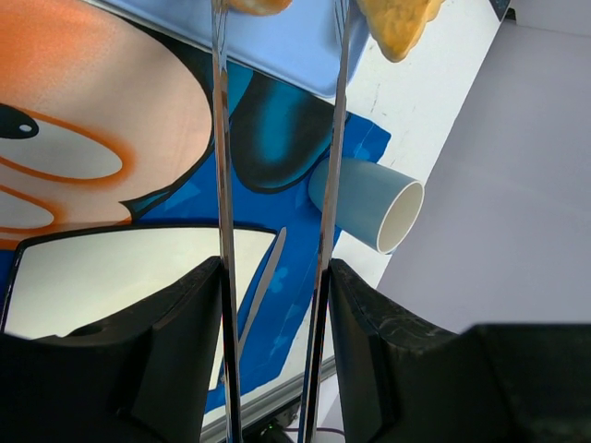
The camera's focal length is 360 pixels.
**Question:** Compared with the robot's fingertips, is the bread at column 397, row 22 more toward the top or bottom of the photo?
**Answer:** top

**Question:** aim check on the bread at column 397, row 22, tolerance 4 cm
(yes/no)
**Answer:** no

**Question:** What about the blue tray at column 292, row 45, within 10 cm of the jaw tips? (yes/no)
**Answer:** no

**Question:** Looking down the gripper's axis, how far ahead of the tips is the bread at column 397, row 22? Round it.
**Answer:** 22 cm

